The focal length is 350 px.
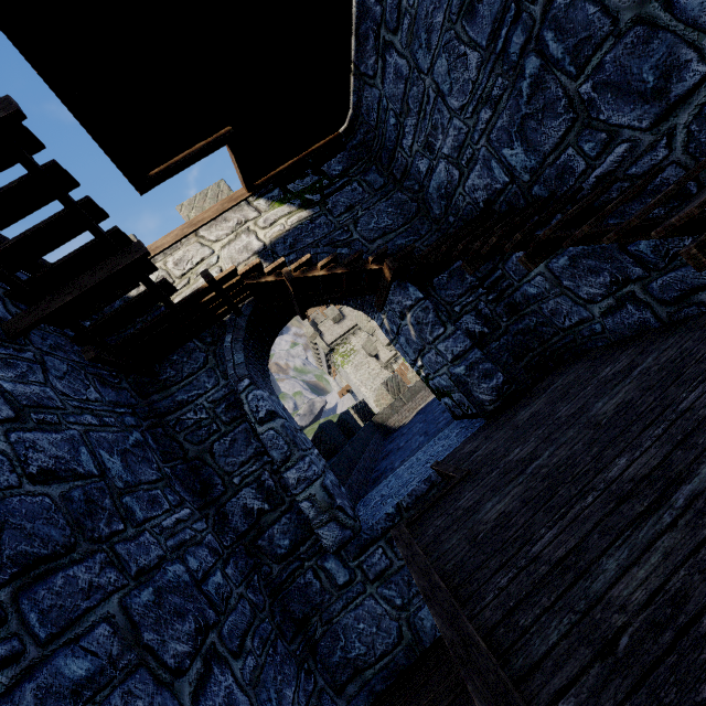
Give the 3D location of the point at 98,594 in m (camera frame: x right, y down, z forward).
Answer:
(-1.99, 1.89, 2.77)

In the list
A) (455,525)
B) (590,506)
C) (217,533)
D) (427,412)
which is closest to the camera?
(590,506)

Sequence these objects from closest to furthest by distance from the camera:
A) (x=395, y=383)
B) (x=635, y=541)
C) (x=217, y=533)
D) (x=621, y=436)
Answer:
1. (x=635, y=541)
2. (x=621, y=436)
3. (x=217, y=533)
4. (x=395, y=383)

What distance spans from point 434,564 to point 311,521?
2.65 metres

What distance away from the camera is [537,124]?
392 centimetres

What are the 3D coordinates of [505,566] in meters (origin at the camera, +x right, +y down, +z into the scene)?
(1.02, 1.42, 2.35)

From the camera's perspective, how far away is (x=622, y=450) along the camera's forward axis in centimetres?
257

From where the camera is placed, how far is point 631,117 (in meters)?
3.19

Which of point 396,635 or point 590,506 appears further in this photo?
point 396,635

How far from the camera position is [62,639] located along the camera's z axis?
2316 mm

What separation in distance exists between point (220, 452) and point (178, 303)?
239 centimetres

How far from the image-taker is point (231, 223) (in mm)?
6477

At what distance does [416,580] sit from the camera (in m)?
2.84

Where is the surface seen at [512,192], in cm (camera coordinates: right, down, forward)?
(216, -217, 478)

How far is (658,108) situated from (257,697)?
6.61 meters

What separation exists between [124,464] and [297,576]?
2.95m

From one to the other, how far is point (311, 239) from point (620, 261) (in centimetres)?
464

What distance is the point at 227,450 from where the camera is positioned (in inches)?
221

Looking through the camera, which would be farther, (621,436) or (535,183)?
(535,183)

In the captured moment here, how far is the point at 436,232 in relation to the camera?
6.48 meters

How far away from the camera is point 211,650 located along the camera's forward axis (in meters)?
3.42

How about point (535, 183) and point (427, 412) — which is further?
point (427, 412)

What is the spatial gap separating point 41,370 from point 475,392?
19.3ft
